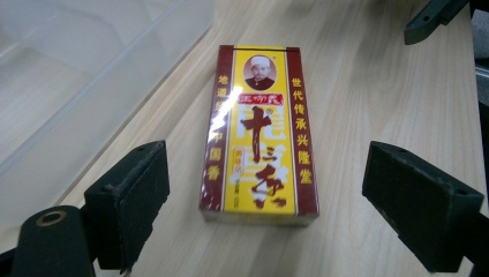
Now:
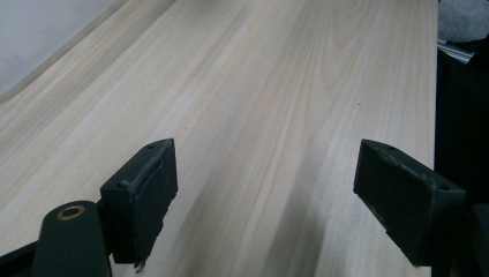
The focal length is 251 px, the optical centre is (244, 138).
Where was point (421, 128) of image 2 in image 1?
hidden
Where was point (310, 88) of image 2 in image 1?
[351, 183]
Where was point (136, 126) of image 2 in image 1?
[178, 237]
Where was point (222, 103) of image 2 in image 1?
hidden
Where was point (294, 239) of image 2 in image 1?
out of view
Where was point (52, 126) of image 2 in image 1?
hidden
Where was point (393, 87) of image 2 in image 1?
hidden
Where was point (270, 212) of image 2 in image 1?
out of view
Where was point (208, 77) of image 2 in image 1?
hidden
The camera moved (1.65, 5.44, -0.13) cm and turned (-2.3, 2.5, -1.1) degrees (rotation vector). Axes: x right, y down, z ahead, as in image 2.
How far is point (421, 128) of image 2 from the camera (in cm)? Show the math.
Match in image 1: hidden, so can't triangulate
Estimated depth ≈ 15.0 cm
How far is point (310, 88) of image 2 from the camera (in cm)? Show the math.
Match in image 1: (351, 183)
Lens distortion: small
With the camera's turn undone = (351, 183) rotated by (2.3, -2.5, 1.1) degrees = (337, 174)
Disparity in y = 174 − 88 = 86 px
Pixels from centre = 174 − 138 = 36 px
Depth = (focal length × move down − pixels from centre × move ahead) ÷ disparity = (251 × 5.44 − 36 × (-0.13)) ÷ 86 = (1365.44 − (-4.68)) ÷ 86 = 1370.12 ÷ 86 = 15.9 cm
